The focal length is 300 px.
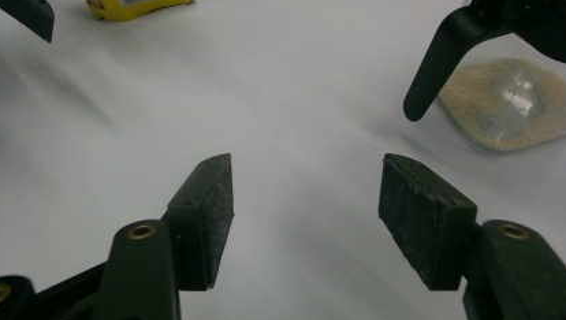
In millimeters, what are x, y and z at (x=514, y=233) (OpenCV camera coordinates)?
(52, 16, 66)

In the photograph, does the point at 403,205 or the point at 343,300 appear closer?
the point at 403,205

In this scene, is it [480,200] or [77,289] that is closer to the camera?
[77,289]

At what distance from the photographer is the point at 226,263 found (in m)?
0.15

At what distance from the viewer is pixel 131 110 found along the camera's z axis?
0.22 m

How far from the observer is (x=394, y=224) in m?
0.09

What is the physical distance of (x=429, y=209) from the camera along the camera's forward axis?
7.3 cm

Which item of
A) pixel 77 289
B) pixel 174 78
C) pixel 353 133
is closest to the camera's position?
pixel 77 289

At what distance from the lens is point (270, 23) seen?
25.8cm

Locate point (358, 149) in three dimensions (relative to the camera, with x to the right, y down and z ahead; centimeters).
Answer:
(4.7, -0.6, 18.2)

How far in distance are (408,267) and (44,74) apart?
31.1cm

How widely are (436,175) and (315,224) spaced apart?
0.09 meters

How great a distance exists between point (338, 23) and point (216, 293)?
0.22 metres

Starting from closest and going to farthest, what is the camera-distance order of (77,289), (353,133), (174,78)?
(77,289) → (353,133) → (174,78)

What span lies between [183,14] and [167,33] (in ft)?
0.09

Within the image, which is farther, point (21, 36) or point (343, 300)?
point (21, 36)

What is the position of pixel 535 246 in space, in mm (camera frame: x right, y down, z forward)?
(52, 18, 61)

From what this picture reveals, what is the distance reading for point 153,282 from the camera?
0.174ft

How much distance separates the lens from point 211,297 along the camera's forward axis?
14.7cm

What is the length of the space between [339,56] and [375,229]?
5.36 inches

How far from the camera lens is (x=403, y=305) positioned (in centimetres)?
13.6

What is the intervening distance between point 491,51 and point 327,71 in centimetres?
12.0

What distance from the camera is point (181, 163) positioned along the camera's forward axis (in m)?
0.19
